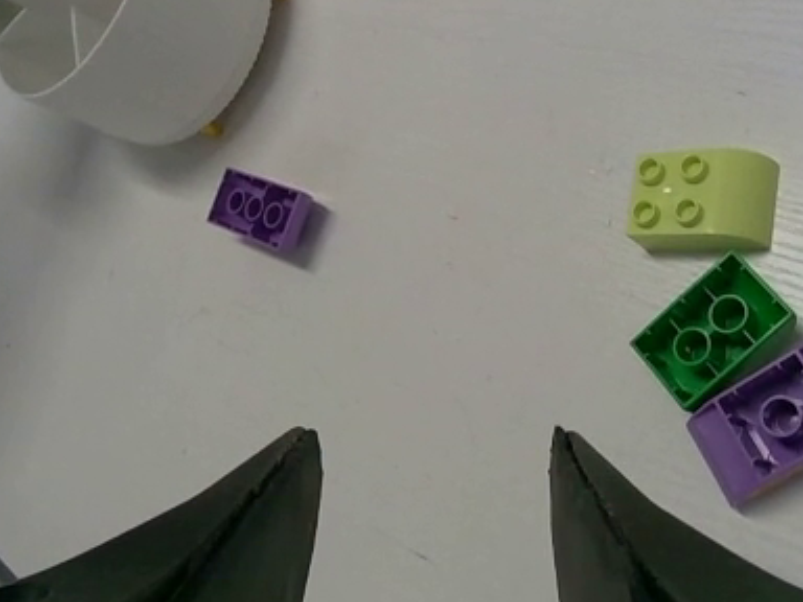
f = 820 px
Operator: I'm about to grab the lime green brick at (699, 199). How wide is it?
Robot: Something like 4 cm.
